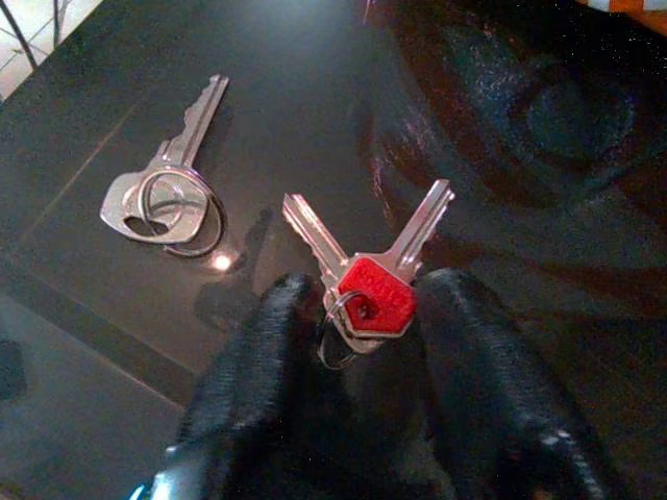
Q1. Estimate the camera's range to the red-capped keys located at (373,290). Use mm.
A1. 101mm from the camera.

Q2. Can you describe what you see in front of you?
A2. I see a dark, shiny surface with some silver keys on metal rings. One key lies by itself toward the upper left, while a pair with a red head sits by the tips of my black gripper fingers. A bit of light tiled floor shows in the top left corner.

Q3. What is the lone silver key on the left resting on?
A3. It is resting on a dark, glossy surface.

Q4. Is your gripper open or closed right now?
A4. My gripper is partly open, with a gap between its two black fingers.

